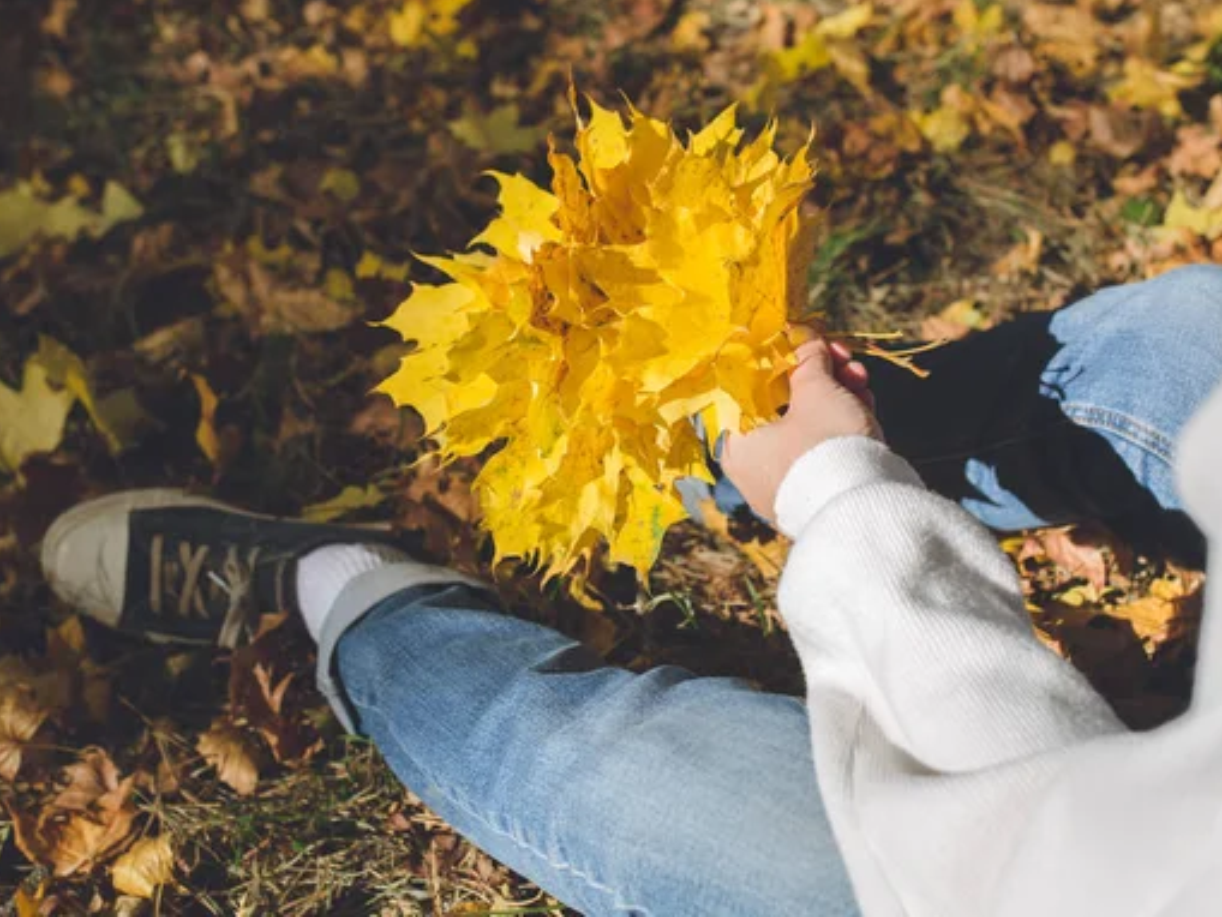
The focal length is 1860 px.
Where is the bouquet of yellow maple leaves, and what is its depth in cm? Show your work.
Location: (611, 332)
Opposite edges: (486, 529), (769, 126)
Span in the image = sqrt((769 - 486)**2 + (529 - 126)**2) = 492 px
Physical span ~ 25.9 cm
Depth = focal length * physical span / span in the image = 1860 * 25.9 / 492 = 97.9 cm
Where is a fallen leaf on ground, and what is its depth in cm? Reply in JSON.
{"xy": [44, 219], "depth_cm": 165.3}
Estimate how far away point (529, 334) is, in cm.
96.8
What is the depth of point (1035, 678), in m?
0.83
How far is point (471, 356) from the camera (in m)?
0.97
